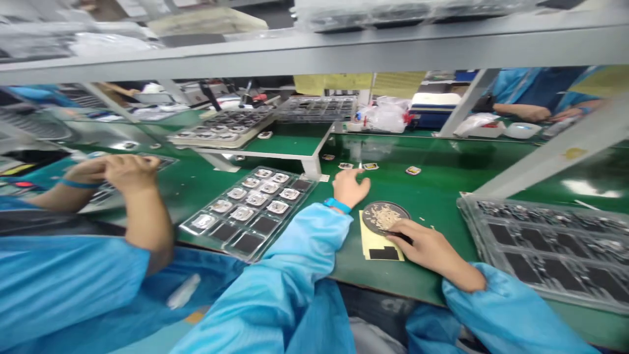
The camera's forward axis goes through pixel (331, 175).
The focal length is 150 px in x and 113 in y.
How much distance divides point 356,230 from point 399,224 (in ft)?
0.34

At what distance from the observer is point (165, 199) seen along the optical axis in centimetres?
50.1

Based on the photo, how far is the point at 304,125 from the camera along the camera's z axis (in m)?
0.62

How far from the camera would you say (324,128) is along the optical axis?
2.077 feet

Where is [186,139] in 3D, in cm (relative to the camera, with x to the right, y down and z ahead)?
(-42.2, -14.0, 44.6)

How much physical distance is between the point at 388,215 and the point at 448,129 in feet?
2.01

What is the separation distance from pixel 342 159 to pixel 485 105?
2.371 feet

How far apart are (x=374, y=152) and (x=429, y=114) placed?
0.36 metres

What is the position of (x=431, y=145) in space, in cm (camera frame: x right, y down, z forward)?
(51.7, -20.2, 78.0)

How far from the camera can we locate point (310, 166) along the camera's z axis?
18.00 inches

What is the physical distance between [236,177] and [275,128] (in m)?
0.31

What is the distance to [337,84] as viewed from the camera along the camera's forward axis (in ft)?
1.95

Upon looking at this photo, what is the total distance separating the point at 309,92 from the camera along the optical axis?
0.64 meters

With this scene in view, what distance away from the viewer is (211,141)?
440 millimetres

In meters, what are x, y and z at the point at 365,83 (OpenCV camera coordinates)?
(0.129, -0.454, 0.568)

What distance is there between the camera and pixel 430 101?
27.88 inches

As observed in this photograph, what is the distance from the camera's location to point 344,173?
0.41 metres
